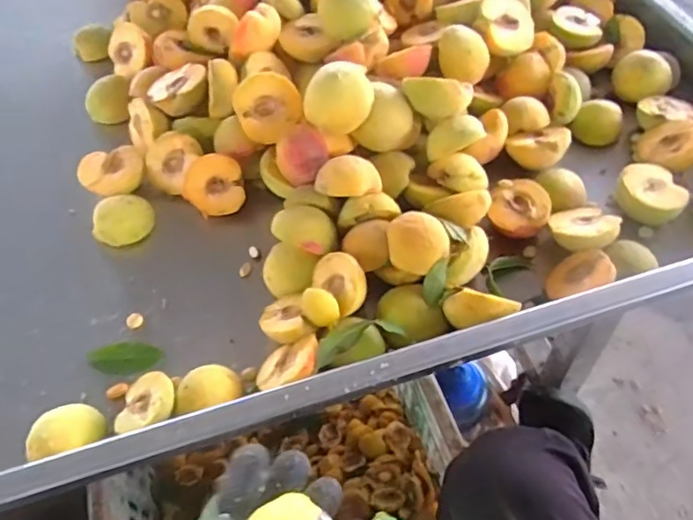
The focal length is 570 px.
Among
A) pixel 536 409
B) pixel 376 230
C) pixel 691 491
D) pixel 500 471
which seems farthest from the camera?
pixel 691 491

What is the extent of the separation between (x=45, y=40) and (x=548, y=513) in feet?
2.815

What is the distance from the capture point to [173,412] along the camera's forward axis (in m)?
0.456

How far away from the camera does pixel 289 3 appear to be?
0.687 metres

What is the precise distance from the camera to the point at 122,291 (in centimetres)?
56.4

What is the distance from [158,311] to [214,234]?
101mm

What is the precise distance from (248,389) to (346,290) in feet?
0.381

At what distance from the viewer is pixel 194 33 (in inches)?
26.50

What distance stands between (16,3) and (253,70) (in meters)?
0.517

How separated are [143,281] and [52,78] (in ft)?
1.241

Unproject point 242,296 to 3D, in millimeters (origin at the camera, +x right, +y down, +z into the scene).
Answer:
(-99, 35, 551)

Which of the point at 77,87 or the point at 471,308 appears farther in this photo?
the point at 77,87

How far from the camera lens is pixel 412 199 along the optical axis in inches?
22.24

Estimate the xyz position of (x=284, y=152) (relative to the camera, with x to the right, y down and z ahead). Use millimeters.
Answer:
(-60, -104, 561)

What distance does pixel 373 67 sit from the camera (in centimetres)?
61.8

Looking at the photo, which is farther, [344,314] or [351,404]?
[351,404]

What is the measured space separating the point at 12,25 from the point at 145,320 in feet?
1.923

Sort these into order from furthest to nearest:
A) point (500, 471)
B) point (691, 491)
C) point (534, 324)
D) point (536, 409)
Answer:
point (691, 491)
point (536, 409)
point (534, 324)
point (500, 471)

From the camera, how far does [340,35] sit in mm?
623

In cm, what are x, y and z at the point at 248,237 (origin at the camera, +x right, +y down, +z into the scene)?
(-10.0, -2.3, 59.4)

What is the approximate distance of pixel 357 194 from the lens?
52.8cm

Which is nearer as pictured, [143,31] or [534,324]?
[534,324]

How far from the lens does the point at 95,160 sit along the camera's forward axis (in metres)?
0.629
